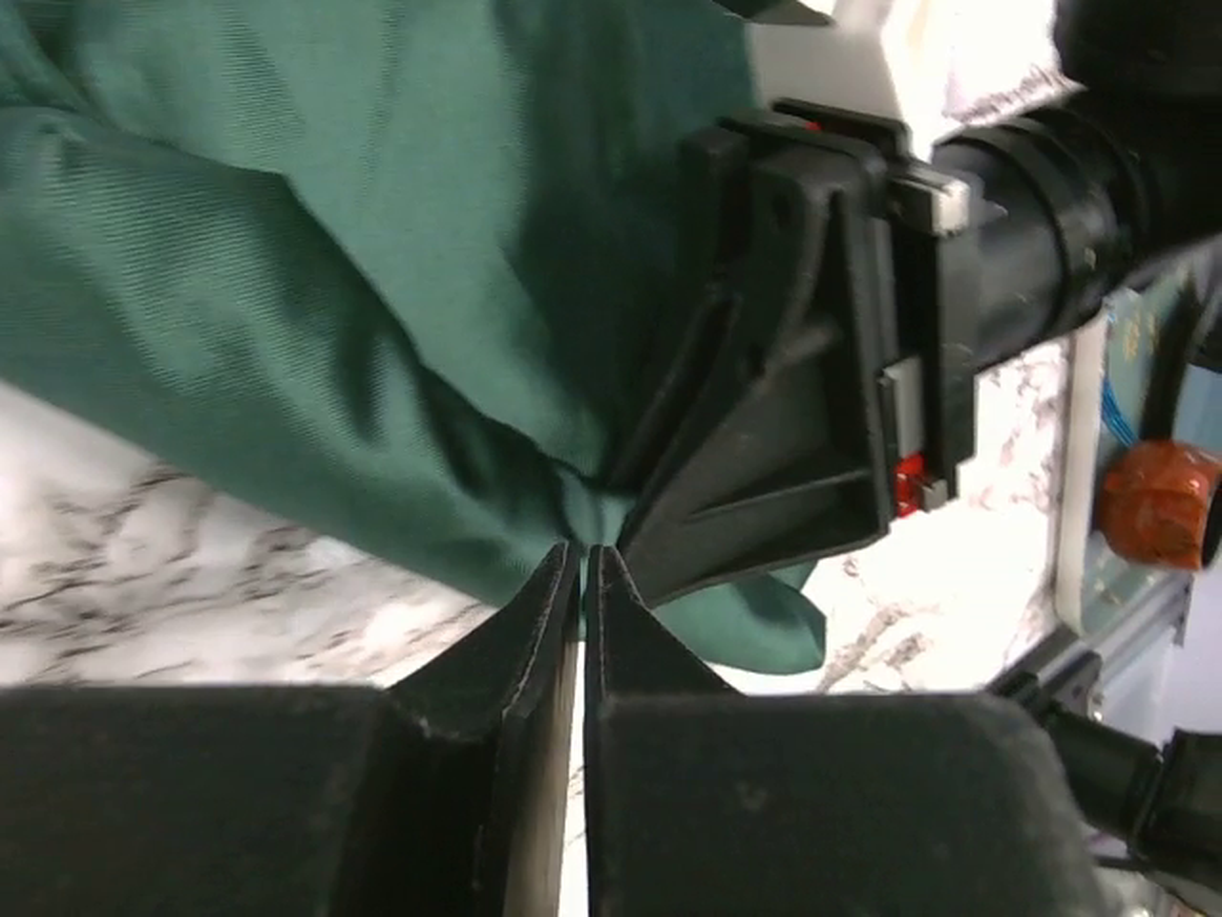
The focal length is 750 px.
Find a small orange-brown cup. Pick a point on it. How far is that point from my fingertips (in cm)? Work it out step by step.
Where the fingertips would meet: pixel (583, 562), depth ≈ 14.9 cm
Small orange-brown cup: pixel (1159, 507), depth ≈ 43.8 cm
Ahead = object depth − fingertip depth = 43.8 − 14.9 = 28.9 cm
Right of the fingertips ≈ 32.8 cm
Down from the fingertips ≈ 0.5 cm
Distance = √(ahead² + right² + down²) = √(28.9² + 32.8² + 0.5²) = 43.7 cm
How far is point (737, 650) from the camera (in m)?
0.225
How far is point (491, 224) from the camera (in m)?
0.182
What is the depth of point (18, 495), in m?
0.134
